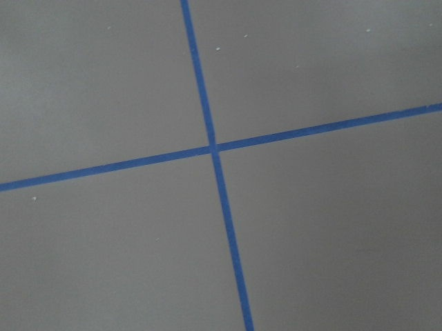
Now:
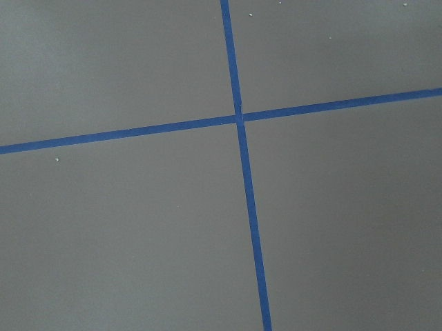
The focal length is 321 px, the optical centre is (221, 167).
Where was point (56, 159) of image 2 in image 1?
[34, 198]
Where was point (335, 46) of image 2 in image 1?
[304, 74]
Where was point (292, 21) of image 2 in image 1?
[260, 52]
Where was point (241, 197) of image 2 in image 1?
[219, 227]
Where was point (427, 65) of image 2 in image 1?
[394, 87]
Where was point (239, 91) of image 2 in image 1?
[212, 122]
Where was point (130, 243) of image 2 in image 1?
[109, 281]
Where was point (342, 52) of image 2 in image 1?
[311, 79]
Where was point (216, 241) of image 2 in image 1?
[196, 273]
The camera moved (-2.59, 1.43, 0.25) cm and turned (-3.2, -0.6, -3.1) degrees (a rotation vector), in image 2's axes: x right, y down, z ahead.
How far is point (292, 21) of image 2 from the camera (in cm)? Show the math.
In image 1: (260, 52)
Lens distortion: small
Without the rotation = (260, 52) rotated by (3.2, 0.6, 3.1) degrees = (271, 34)
Disparity in x = 271 - 292 = -21 px
Pixels from centre = 271 - 221 = 50 px
Depth = (focal length * move right - pixels from centre * move ahead) / disparity = (321 * (-2.59) - 50 * 0.25) / (-21) = (-831.39 - 12.5) / (-21) = -843.89 / (-21) = 40.2 cm
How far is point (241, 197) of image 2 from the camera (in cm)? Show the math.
In image 1: (219, 227)
Lens distortion: small
Without the rotation = (219, 227) rotated by (3.2, 0.6, 3.1) degrees = (220, 209)
Disparity in x = 220 - 241 = -21 px
Pixels from centre = 220 - 221 = -1 px
Depth = (focal length * move right - pixels from centre * move ahead) / disparity = (321 * (-2.59) - (-1) * 0.25) / (-21) = (-831.39 - (-0.25)) / (-21) = -831.14 / (-21) = 39.6 cm
